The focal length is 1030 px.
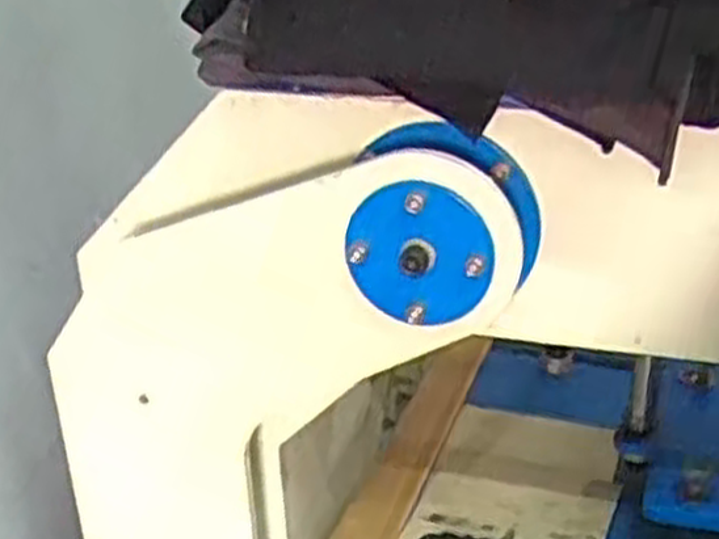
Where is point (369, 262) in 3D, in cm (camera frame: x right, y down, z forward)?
(0.6, -0.3, 56.8)

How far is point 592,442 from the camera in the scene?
79.2 centimetres

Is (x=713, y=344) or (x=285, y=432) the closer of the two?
(x=713, y=344)

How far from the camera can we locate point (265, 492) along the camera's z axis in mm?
709

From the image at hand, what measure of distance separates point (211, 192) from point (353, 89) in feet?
0.46

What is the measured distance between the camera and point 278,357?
2.112 feet

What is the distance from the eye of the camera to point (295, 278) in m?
0.60

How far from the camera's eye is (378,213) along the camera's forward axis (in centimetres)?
55.9

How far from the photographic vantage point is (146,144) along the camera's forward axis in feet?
2.95

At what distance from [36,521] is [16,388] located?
0.377 ft

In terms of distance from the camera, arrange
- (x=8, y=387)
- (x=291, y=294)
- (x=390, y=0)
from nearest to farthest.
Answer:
(x=390, y=0) < (x=291, y=294) < (x=8, y=387)

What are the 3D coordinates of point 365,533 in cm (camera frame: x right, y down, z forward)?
(0.4, 18.1, 69.8)

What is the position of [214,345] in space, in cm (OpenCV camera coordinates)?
(-8.9, 4.8, 64.5)

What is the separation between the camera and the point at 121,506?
0.72m

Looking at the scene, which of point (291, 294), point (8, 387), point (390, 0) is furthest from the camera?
point (8, 387)

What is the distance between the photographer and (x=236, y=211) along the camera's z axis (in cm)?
58.2

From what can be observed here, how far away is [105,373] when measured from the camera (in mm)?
669

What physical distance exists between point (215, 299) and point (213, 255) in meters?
0.03

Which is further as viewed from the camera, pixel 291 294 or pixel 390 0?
pixel 291 294

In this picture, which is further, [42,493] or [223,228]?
[42,493]

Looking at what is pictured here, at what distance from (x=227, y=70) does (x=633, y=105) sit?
0.755 feet

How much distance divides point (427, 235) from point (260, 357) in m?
0.16
